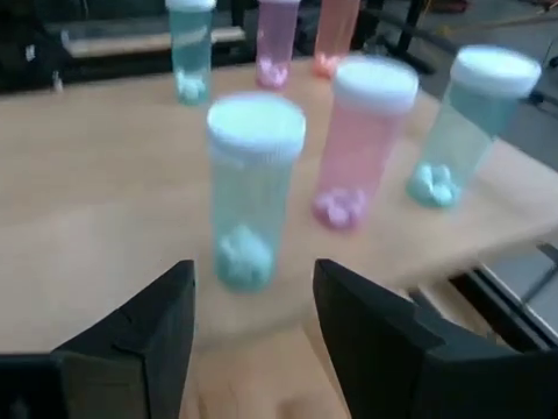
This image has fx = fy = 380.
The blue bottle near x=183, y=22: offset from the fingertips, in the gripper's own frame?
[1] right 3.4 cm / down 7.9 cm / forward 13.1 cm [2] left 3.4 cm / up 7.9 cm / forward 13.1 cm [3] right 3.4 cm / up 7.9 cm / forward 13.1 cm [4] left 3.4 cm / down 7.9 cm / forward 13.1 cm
2
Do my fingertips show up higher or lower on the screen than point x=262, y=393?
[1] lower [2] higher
2
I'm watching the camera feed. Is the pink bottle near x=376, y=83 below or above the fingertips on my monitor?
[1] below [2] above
2
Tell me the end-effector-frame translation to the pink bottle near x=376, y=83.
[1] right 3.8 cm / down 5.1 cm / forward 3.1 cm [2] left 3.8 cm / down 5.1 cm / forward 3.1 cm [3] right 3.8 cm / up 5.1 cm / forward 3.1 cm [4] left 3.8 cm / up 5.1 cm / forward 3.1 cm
3
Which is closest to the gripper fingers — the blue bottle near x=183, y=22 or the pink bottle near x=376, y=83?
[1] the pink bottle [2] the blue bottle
1
